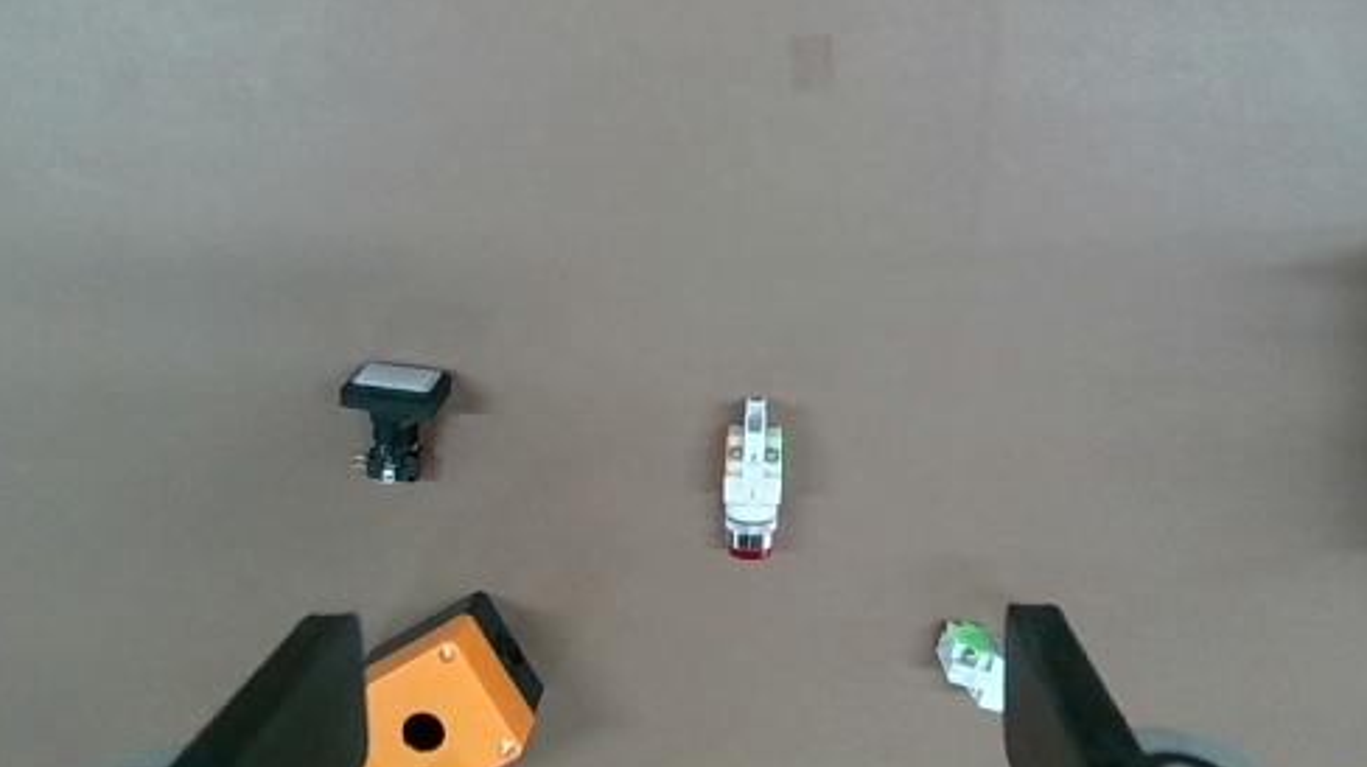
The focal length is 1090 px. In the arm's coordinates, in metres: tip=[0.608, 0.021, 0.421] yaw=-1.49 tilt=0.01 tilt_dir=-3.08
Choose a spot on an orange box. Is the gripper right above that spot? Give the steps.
Orange box: pixel (455, 690)
Spot straight below the gripper: (742, 265)
Error right in the image ≈ -0.148 m
Error up in the image ≈ -0.203 m
Image right, in the arm's axes = (cos(yaw), sin(yaw)) = (cos(-1.49), sin(-1.49)) = (0.081, -0.997)
Image up, in the arm's axes = (-sin(yaw), cos(yaw)) = (0.997, 0.081)
Move = error right · image right + error up · image up = -0.148 · (0.081, -0.997) + (-0.203) · (0.997, 0.081) = (-0.214, 0.131) m
Target = tip + move = (0.608, 0.021) + (-0.214, 0.131) = (0.394, 0.152) m
Length of the move = √((-0.214)² + 0.131²) = 0.251 m
Lined up (within 0.02 m)? 0.251 ≥ 0.02, so no
